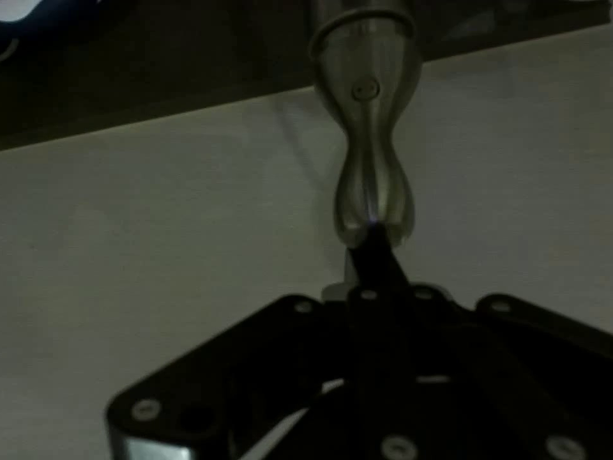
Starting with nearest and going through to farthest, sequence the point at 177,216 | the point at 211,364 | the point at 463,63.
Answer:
the point at 211,364, the point at 463,63, the point at 177,216

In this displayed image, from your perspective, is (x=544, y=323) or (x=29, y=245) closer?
(x=544, y=323)

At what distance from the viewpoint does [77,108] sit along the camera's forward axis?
14.12 inches

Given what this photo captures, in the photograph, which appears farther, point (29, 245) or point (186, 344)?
point (29, 245)

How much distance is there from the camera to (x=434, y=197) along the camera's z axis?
305 mm

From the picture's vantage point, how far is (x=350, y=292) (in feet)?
0.43

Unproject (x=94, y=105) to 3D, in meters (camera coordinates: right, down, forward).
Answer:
(-0.164, -0.097, 0.356)

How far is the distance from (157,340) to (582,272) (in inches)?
10.85

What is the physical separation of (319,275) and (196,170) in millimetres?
119

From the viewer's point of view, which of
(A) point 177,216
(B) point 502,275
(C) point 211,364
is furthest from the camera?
(A) point 177,216

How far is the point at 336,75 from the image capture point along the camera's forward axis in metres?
0.20

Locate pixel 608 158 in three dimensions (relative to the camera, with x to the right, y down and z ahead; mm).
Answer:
(181, -43, 290)

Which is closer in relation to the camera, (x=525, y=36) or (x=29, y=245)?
(x=525, y=36)

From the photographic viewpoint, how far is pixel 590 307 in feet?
0.92

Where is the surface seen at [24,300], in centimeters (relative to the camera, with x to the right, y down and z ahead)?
(-21.8, 5.5, 35.3)

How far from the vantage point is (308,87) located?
1.090 feet

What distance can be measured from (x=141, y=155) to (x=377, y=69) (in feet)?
0.72

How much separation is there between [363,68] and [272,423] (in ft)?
0.48

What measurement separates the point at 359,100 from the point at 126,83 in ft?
0.76

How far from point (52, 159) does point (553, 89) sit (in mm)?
366

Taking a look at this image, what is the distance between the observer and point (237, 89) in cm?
33.8

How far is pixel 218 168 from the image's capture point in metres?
0.34

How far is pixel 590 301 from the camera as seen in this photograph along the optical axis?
0.28 m
